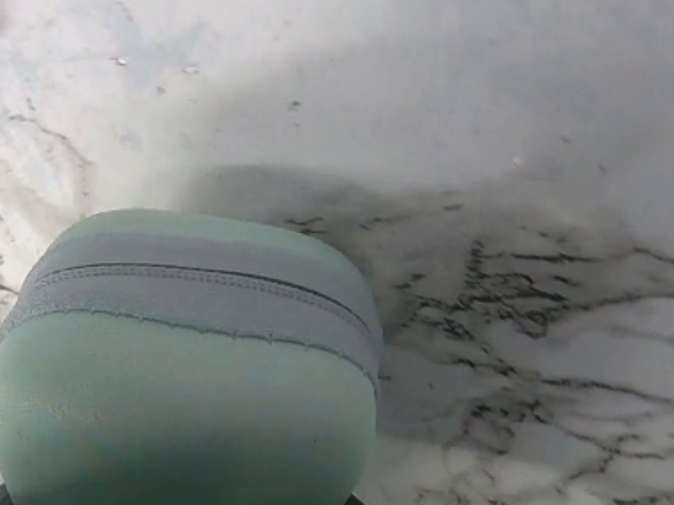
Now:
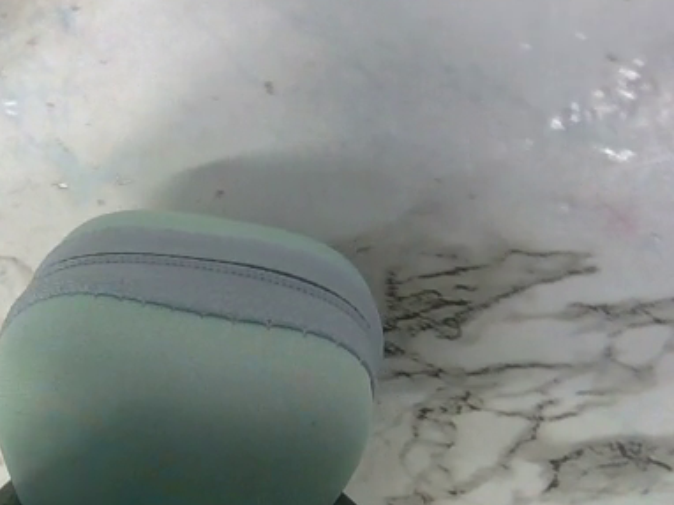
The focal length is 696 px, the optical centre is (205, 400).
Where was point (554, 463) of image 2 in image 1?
[619, 503]
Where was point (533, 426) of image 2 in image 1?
[606, 457]
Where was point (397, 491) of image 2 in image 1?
[431, 484]
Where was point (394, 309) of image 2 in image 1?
[472, 287]
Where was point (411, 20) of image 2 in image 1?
out of view
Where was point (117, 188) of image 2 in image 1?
[180, 75]
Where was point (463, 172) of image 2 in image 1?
[600, 135]
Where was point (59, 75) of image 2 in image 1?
out of view
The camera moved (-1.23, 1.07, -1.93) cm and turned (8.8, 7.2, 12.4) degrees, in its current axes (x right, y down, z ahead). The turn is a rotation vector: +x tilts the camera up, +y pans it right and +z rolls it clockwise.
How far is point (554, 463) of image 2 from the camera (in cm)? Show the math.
Match in image 1: (619, 503)
Lens distortion: small
With the camera's turn undone = (619, 503) rotated by (-8.8, -7.2, -12.4) degrees = (540, 524)
Shift in y = 524 − 463 = 61 px
Pixels from centre = 524 − 400 = 124 px
Depth = (focal length × move down − pixels from centre × move ahead) ÷ shift = (696 × 1.07 − 124 × (-1.93)) ÷ 61 = (744.72 − (-239.32)) ÷ 61 = 984.04 ÷ 61 = 16.1 cm
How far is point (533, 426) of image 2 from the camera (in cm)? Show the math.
Match in image 1: (606, 457)
Lens distortion: small
With the camera's turn undone = (606, 457) rotated by (-8.8, -7.2, -12.4) degrees = (516, 484)
Shift in y = 484 − 426 = 58 px
Pixels from centre = 484 − 400 = 84 px
Depth = (focal length × move down − pixels from centre × move ahead) ÷ shift = (696 × 1.07 − 84 × (-1.93)) ÷ 58 = (744.72 − (-162.12)) ÷ 58 = 906.84 ÷ 58 = 15.6 cm
